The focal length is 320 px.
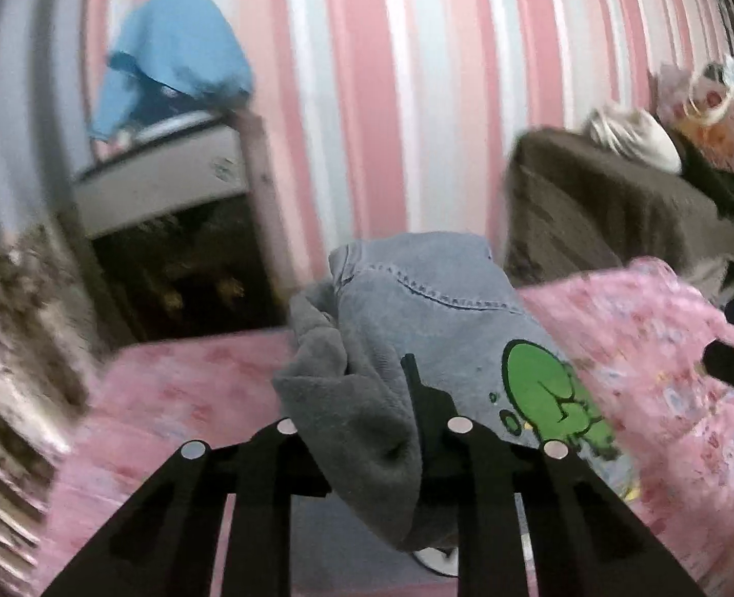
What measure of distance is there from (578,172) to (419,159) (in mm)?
406

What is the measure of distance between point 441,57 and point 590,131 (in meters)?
0.453

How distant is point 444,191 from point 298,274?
0.477m

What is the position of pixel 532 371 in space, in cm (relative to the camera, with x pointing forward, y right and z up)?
(14.1, 8.3, -3.8)

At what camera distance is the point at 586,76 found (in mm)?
635

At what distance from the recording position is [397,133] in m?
0.720

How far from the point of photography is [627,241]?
17.89 inches

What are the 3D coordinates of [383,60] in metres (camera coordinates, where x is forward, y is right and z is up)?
(0.611, 0.038, 0.577)

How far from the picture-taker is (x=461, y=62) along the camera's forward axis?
62.3cm

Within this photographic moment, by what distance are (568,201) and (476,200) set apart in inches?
11.65

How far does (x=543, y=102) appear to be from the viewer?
2.263 feet

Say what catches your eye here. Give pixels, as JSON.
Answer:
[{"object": "grey sweatshirt", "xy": [423, 309]}, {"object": "pink flowered bed cover", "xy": [653, 349]}]

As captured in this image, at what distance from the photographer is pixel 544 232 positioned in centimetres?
74.1

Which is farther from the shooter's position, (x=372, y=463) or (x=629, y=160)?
(x=629, y=160)

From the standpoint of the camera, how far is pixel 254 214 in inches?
18.64

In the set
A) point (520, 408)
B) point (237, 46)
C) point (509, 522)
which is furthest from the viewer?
point (237, 46)

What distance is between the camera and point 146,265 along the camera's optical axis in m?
0.483

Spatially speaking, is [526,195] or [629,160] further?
[526,195]
